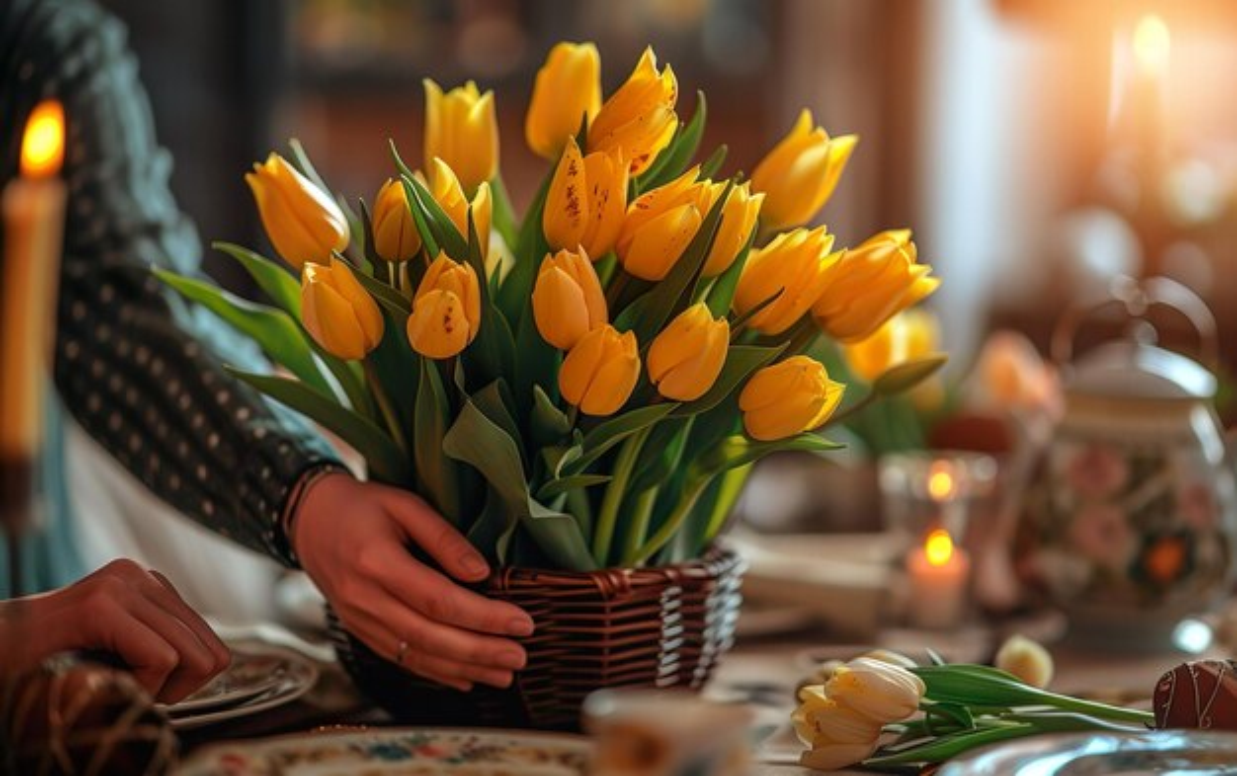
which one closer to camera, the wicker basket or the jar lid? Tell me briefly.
Looks like the wicker basket.
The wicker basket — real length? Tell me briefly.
Probably 0.22m.
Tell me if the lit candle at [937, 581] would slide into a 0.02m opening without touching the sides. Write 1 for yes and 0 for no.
0
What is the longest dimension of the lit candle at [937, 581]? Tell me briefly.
About 0.08m.
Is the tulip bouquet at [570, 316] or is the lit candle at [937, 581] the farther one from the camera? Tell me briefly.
The lit candle.
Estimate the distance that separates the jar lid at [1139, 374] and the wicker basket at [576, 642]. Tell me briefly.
About 0.65m.
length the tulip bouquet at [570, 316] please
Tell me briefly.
Estimated 0.44m.
